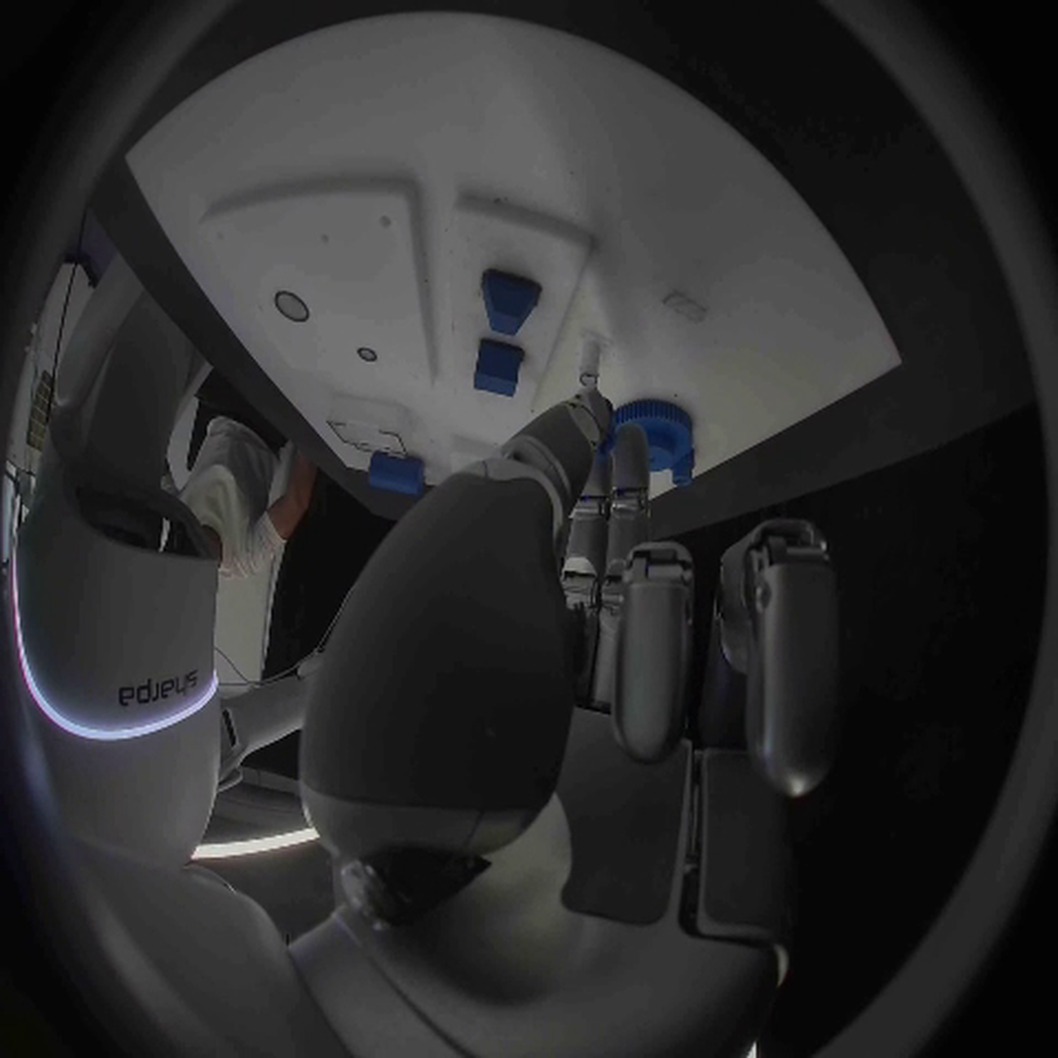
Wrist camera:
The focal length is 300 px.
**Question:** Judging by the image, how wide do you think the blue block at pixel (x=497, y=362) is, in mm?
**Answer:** The blue block at pixel (x=497, y=362): about 21 mm.

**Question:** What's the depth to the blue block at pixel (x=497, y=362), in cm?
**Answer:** Its depth is about 13.2 cm.

